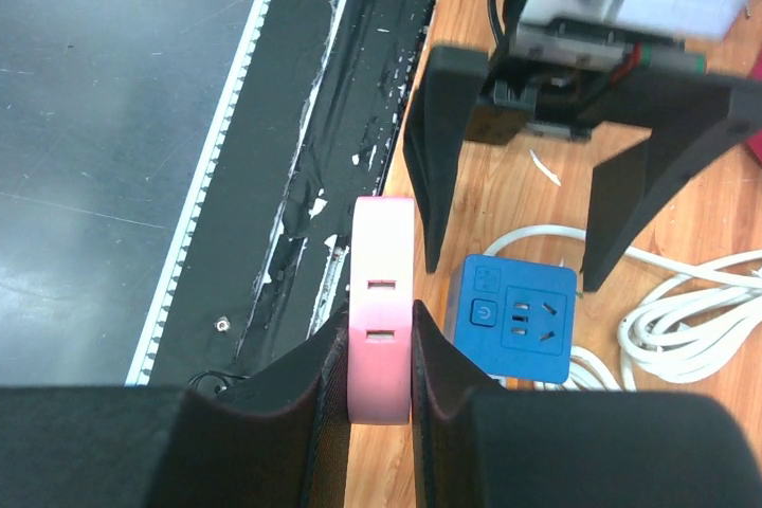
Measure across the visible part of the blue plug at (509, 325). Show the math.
Actual size ≈ 5.8 cm
Opposite edges: (503, 376), (517, 261)
Size in the image = √((517 - 503)² + (376 - 261)²) = 116 px
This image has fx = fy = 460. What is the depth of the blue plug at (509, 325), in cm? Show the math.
Depth = focal length · actual size / size in the image = 460 · 5.8 / 116 = 23.0 cm
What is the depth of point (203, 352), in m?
0.305
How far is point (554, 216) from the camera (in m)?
0.331
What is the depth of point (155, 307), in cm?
31.0
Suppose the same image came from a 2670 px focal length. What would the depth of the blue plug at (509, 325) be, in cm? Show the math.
Depth = focal length · actual size / size in the image = 2670 · 5.8 / 116 = 133.5 cm
